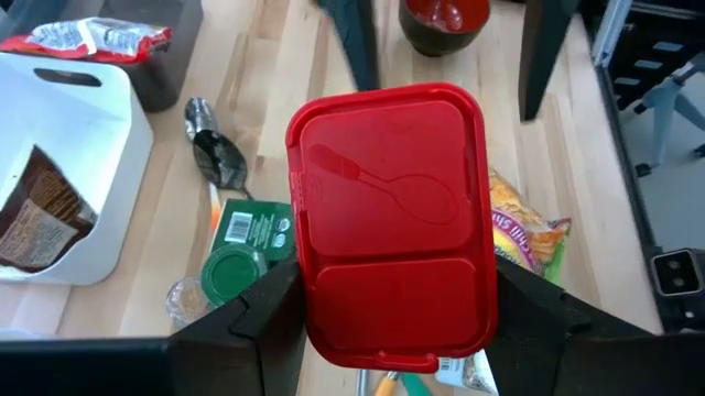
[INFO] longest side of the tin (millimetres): 66
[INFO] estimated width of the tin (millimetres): 47
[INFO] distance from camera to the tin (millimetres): 83
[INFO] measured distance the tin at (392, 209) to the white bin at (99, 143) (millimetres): 412
